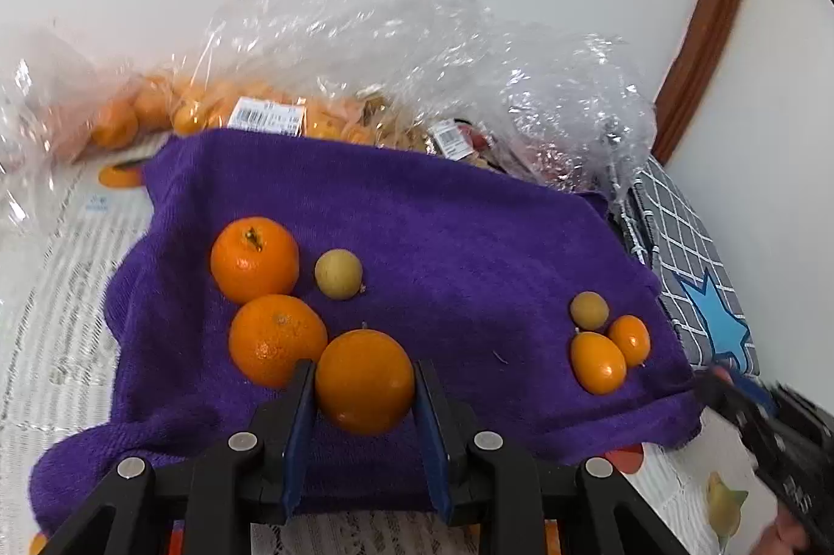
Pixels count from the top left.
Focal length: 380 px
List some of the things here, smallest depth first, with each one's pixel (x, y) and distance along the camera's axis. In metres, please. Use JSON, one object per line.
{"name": "small brown round fruit", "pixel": [339, 272], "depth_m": 0.180}
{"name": "small brown round fruit", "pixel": [589, 311], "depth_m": 0.214}
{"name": "purple towel", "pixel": [476, 272], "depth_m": 0.235}
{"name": "gray patterned fabric", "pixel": [658, 226], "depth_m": 0.321}

